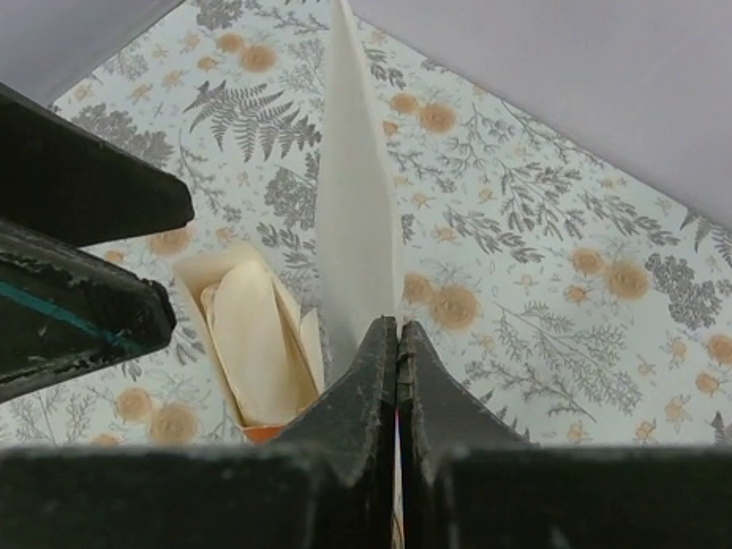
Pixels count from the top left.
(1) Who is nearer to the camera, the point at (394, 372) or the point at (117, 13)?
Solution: the point at (394, 372)
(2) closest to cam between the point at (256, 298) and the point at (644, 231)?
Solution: the point at (256, 298)
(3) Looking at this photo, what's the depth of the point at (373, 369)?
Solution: approximately 111 mm
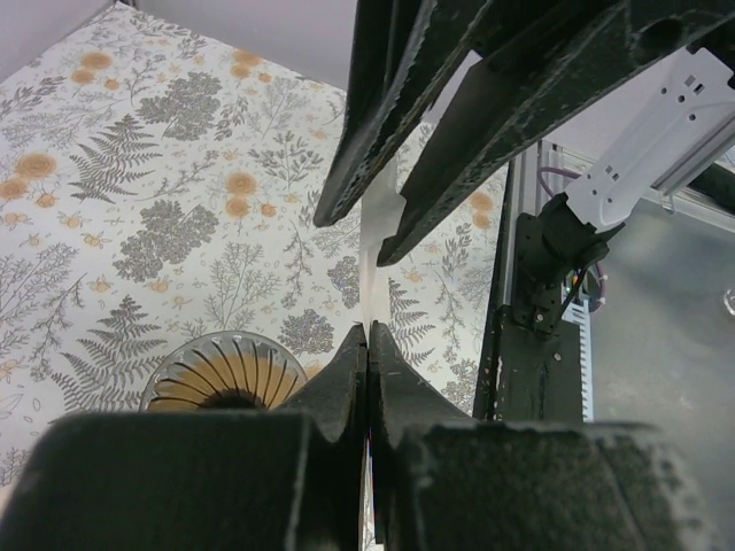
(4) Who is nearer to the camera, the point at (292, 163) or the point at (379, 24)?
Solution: the point at (379, 24)
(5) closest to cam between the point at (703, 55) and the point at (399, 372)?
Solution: the point at (399, 372)
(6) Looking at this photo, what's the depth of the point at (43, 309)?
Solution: approximately 453 mm
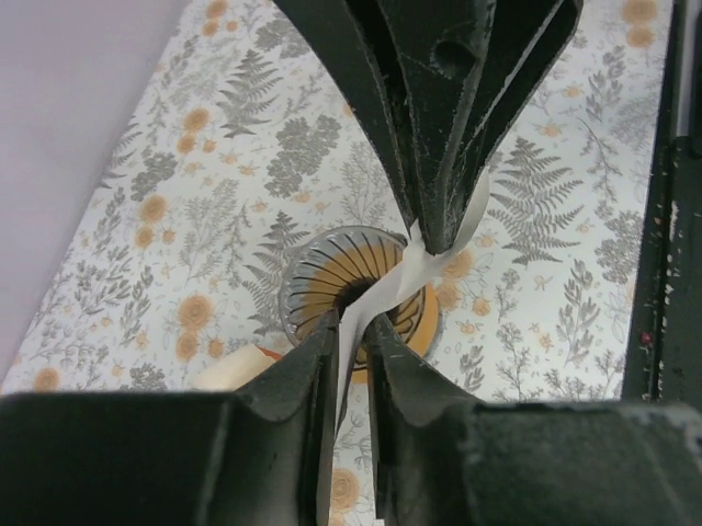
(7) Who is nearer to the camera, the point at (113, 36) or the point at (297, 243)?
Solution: the point at (297, 243)
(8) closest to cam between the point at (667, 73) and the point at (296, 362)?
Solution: the point at (296, 362)
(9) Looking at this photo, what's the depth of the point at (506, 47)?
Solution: approximately 92 mm
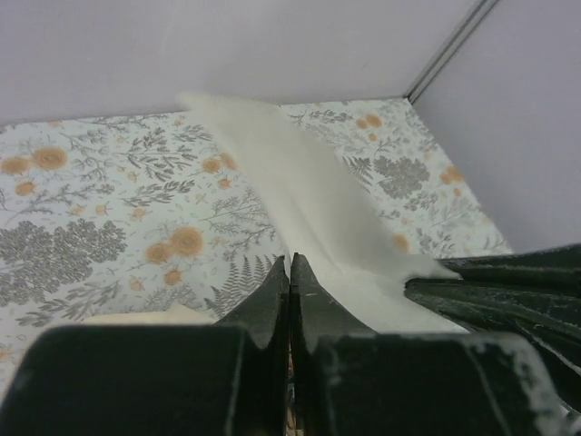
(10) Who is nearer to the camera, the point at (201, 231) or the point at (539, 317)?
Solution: the point at (539, 317)
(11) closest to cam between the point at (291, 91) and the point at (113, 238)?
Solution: the point at (113, 238)
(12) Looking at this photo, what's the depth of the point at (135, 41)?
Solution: approximately 475 mm
